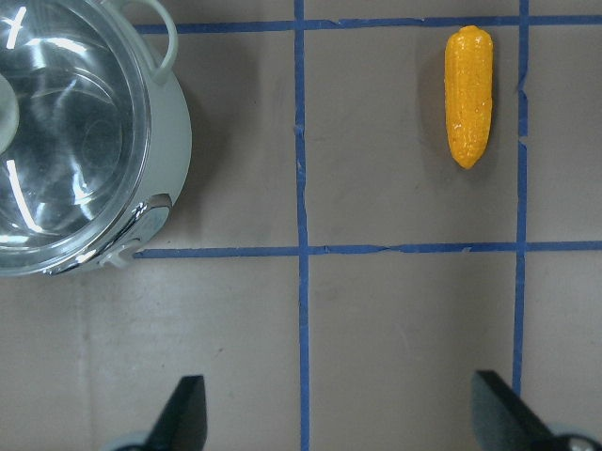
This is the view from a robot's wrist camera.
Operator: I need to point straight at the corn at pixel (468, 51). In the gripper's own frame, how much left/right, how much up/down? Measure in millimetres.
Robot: 146 mm right and 195 mm up.
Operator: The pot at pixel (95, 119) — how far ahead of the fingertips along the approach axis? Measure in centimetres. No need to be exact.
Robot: 26 cm.
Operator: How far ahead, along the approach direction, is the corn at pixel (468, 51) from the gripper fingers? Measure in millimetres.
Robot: 281 mm.
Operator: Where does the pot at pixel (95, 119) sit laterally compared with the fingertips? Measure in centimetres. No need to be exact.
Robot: 21 cm left.
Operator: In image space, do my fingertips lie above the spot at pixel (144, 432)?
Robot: Yes.
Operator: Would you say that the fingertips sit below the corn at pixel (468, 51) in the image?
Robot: Yes.
